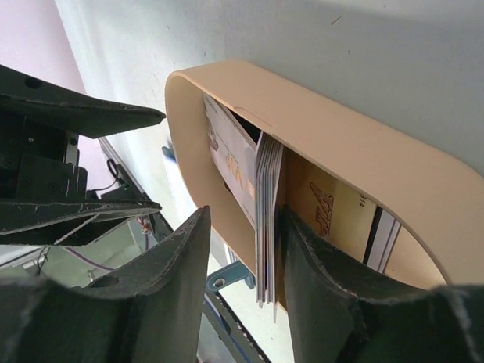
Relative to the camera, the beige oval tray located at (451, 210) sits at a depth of 3.6 in.
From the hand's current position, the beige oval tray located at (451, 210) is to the right.
